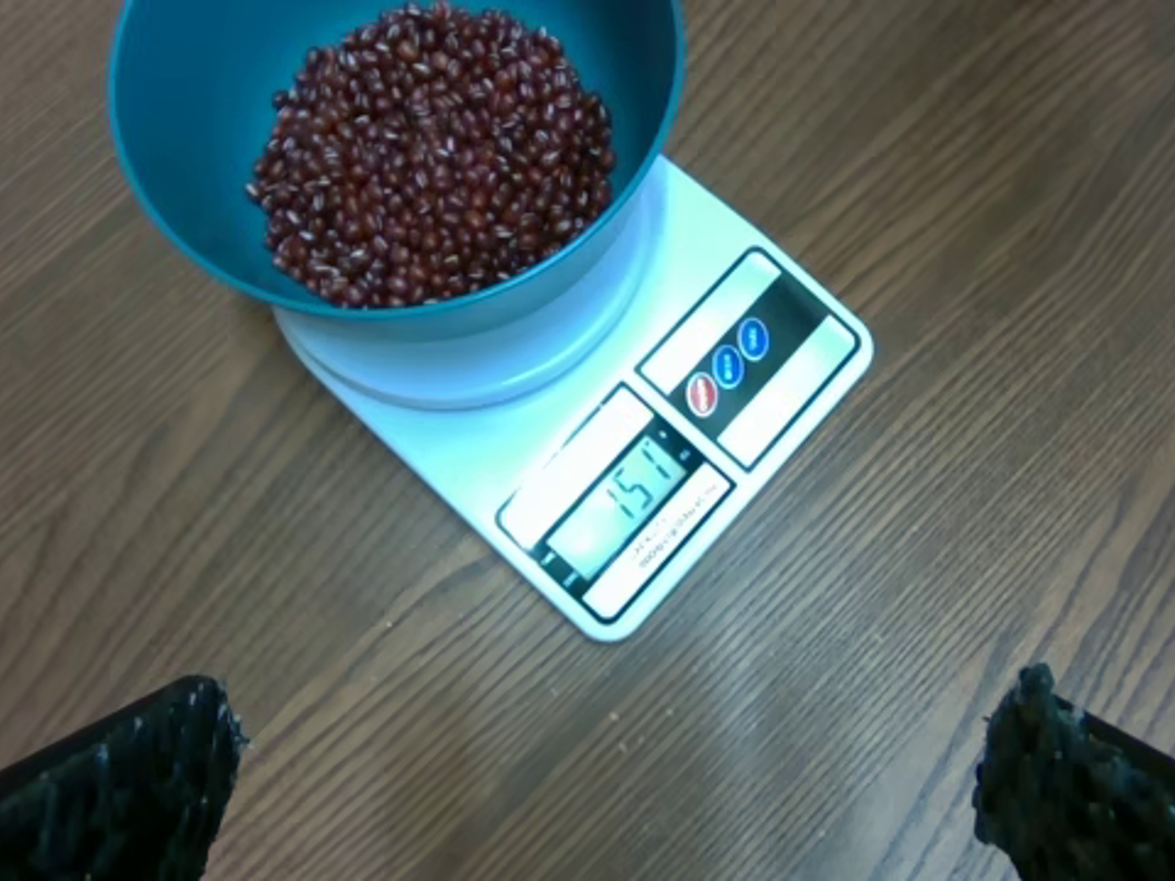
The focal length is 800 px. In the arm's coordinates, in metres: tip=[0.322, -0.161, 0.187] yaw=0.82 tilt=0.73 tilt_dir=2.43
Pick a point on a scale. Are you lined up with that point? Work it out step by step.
Scale: at (600, 424)
Where the gripper would land if lowered straight down: (637, 684)
Offset right in the picture ≈ -0.012 m
Offset up in the picture ≈ 0.089 m
Picture right, in the arm's axes = (cos(yaw), sin(yaw)) = (cos(0.82), sin(0.82)) = (0.682, 0.731)
Picture up, in the arm's axes = (-sin(yaw), cos(yaw)) = (-0.731, 0.682)
Move = offset right × picture right + offset up × picture up = -0.012 × (0.682, 0.731) + 0.089 × (-0.731, 0.682) = (-0.073, 0.052) m
Goal = tip + move = (0.322, -0.161) + (-0.073, 0.052) = (0.249, -0.109) m
Distance to move = √((-0.073)² + 0.052²) = 0.090 m
Lined up (within 0.02 m)? 0.090 ≥ 0.02, so no
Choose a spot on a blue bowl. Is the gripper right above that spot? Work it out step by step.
Blue bowl: at (209, 52)
Where the gripper would land if lowered straight down: (637, 684)
Offset right in the picture ≈ -0.140 m
Offset up in the picture ≈ 0.199 m
Picture right, in the arm's axes = (cos(yaw), sin(yaw)) = (cos(0.82), sin(0.82)) = (0.682, 0.731)
Picture up, in the arm's axes = (-sin(yaw), cos(yaw)) = (-0.731, 0.682)
Move = offset right × picture right + offset up × picture up = -0.140 × (0.682, 0.731) + 0.199 × (-0.731, 0.682) = (-0.241, 0.033) m
Goal = tip + move = (0.322, -0.161) + (-0.241, 0.033) = (0.081, -0.128) m
Distance to move = √((-0.241)² + 0.033²) = 0.243 m
Lined up (within 0.02 m)? 0.243 ≥ 0.02, so no
